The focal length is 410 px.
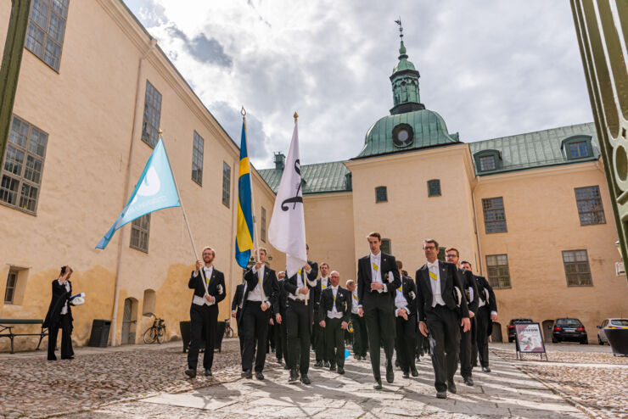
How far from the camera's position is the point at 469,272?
745 cm

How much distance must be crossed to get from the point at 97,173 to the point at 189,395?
10.2m

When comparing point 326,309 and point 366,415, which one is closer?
point 366,415

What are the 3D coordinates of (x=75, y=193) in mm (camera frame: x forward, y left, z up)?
(12117, 6953, 459)

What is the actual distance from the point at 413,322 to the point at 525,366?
405cm

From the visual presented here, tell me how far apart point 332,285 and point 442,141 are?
20780 mm

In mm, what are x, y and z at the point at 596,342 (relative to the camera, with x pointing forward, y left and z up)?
(24422, -16611, -7818)

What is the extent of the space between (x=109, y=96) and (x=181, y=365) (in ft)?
32.3

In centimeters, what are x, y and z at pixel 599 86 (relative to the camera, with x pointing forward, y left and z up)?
(158, -109, 47)

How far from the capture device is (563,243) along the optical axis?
87.1ft

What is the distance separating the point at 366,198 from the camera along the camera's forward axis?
93.1 feet

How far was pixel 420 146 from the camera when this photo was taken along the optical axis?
2794cm

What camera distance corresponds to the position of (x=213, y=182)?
71.9ft

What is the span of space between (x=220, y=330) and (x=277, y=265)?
1980 cm

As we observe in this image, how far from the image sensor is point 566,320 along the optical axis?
2303cm

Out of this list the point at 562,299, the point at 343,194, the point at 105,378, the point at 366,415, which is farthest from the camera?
the point at 343,194

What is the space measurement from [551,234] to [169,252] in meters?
23.5

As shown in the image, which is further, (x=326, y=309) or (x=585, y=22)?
(x=326, y=309)

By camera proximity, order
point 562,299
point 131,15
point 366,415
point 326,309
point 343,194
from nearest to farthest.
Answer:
1. point 366,415
2. point 326,309
3. point 131,15
4. point 562,299
5. point 343,194

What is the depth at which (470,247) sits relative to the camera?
2477 centimetres

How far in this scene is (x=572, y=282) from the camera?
2569 cm

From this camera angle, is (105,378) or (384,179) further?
(384,179)

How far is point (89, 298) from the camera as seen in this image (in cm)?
1236
